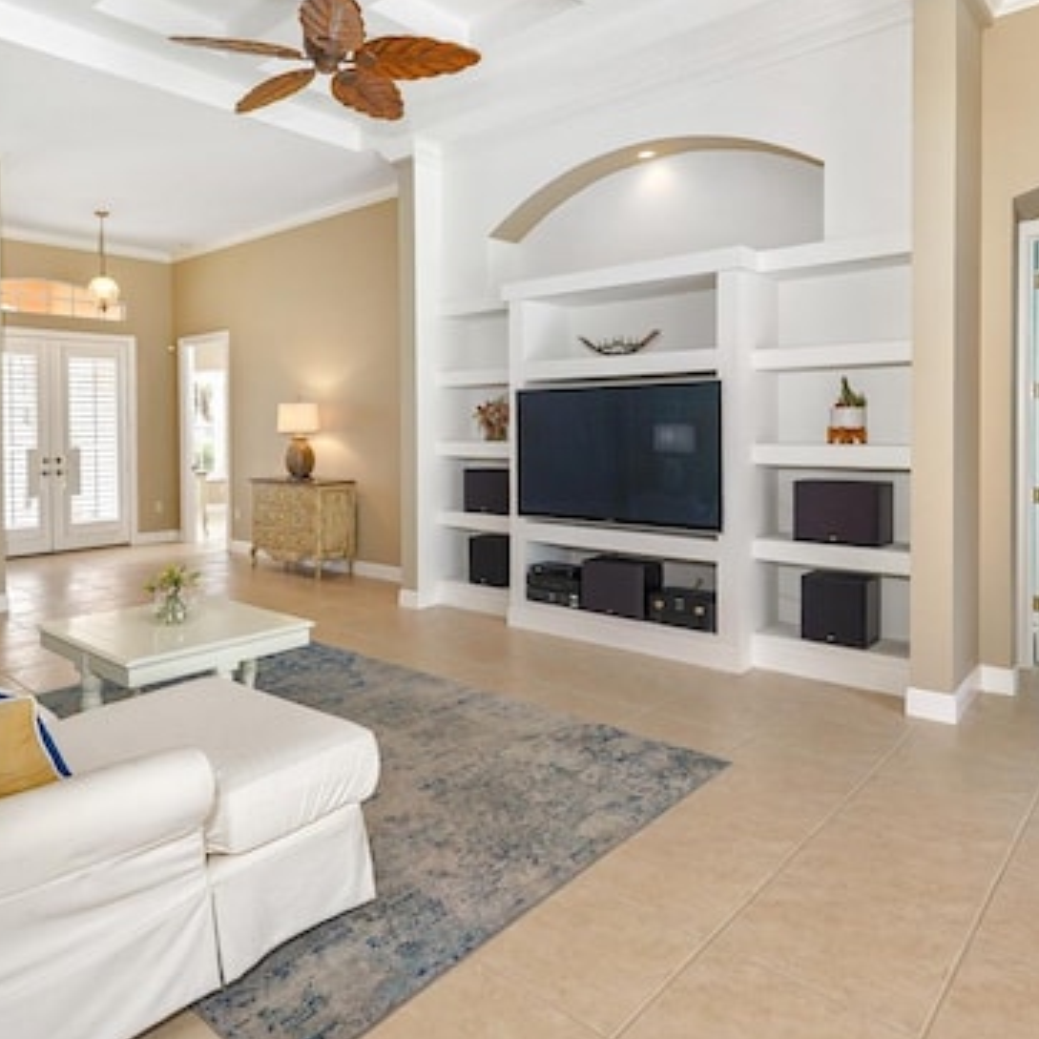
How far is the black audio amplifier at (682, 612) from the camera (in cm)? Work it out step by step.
Edges: (649, 606), (716, 612)
Real span ≈ 36.9 cm
Apparent span = √((716 - 649)² + (612 - 606)²) = 67 px
Focal length ≈ 880 px
Depth = focal length · real span / apparent span = 880 · 36.9 / 67 = 484.7 cm
